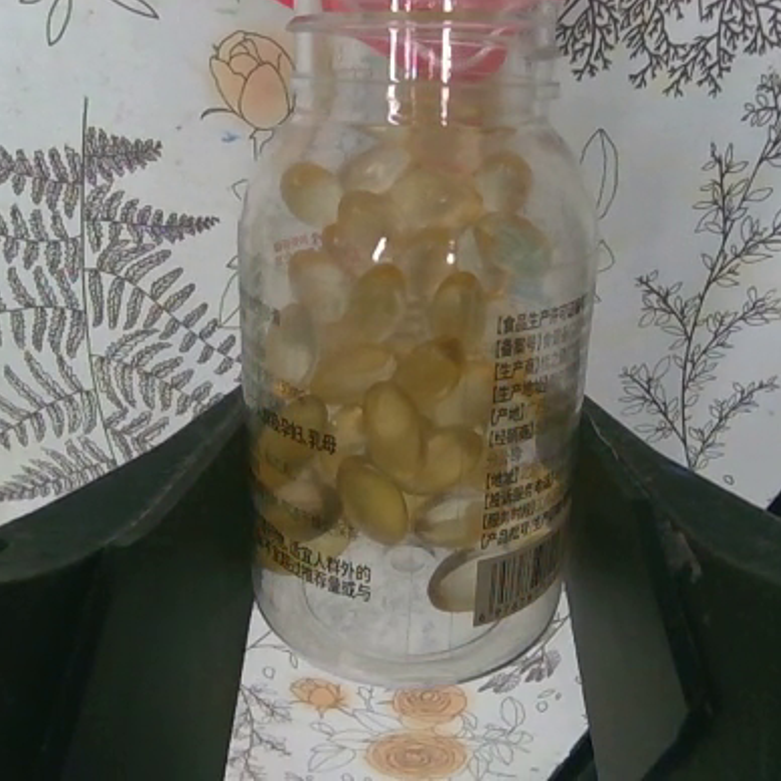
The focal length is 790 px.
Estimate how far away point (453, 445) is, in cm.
10.0
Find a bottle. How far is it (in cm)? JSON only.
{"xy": [419, 226], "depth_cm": 9.5}
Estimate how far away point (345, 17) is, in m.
0.094
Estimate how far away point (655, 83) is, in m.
0.149
